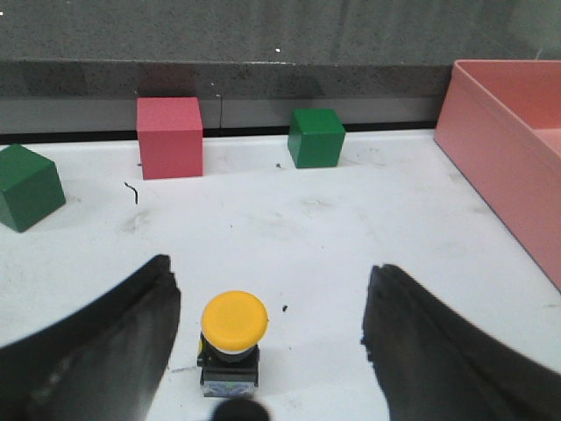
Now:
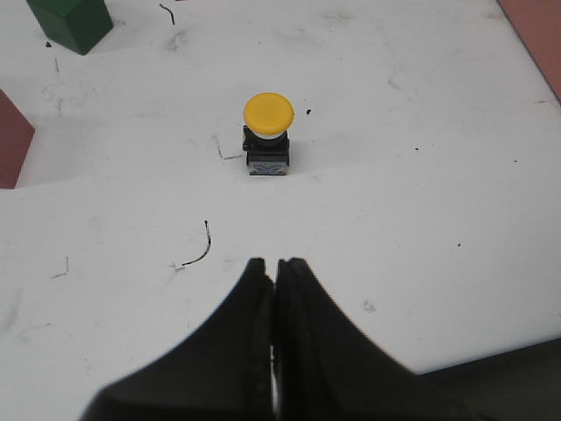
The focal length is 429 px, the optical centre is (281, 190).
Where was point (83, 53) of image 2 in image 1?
[20, 231]
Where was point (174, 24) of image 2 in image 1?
[137, 203]
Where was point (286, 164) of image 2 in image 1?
[253, 384]
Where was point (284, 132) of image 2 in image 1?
[253, 346]
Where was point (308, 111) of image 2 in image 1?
[285, 308]
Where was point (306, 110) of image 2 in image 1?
[282, 306]
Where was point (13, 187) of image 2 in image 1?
out of view
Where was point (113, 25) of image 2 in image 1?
[65, 201]
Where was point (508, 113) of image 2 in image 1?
[520, 319]
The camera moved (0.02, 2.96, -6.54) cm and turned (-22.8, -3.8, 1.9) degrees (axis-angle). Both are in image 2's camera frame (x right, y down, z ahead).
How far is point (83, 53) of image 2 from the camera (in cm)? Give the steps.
In image 1: (20, 231)
Lens distortion: small
Without the rotation = (20, 231) rotated by (22.8, 3.8, -1.9) degrees = (47, 66)
Disparity in x = 47 - 83 = -36 px
Pixels from centre = 47 - 281 = -234 px
Depth = (focal length * move right - pixels from centre * move ahead) / disparity = (429 * 0.02 - (-234) * (-6.54)) / (-36) = (8.58 - 1530.36) / (-36) = -1521.78 / (-36) = 42.3 cm
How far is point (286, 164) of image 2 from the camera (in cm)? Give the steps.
In image 1: (253, 384)
Lens distortion: small
Without the rotation = (253, 384) rotated by (22.8, 3.8, -1.9) degrees = (286, 202)
Disparity in y = 202 - 164 = 38 px
Pixels from centre = 202 - 190 = 12 px
Depth = (focal length * move down - pixels from centre * move ahead) / disparity = (429 * 2.96 - 12 * (-6.54)) / 38 = (1269.84 - (-78.48)) / 38 = 1348.32 / 38 = 35.5 cm
